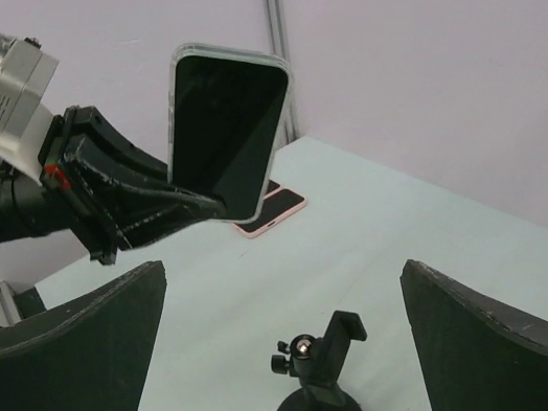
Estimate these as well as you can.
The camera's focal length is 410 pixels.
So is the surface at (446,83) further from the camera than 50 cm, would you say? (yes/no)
Yes.
